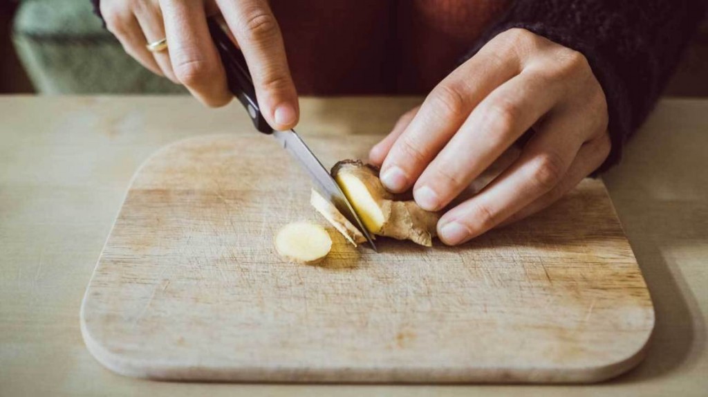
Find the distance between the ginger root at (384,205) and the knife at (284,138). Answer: Around 6.8 cm.
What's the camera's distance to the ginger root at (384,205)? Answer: Around 42.4 cm.
